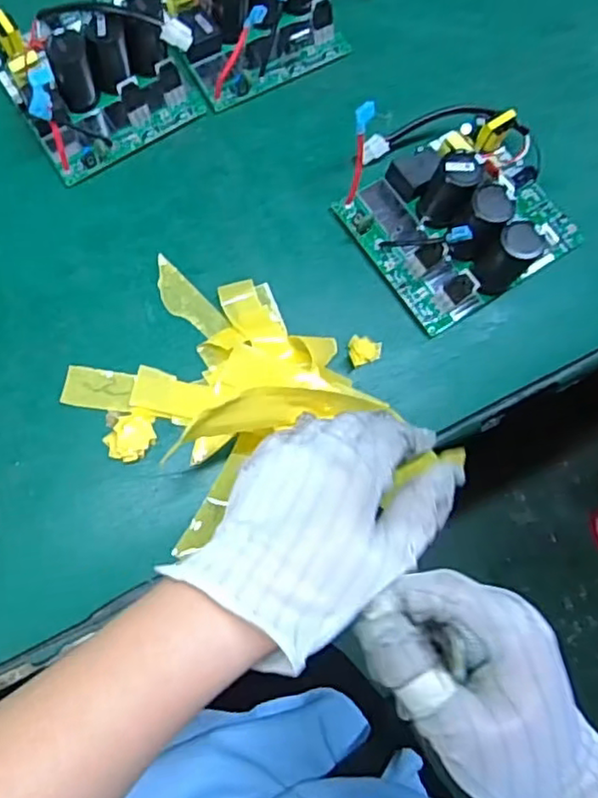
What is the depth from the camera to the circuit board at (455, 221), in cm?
44.4
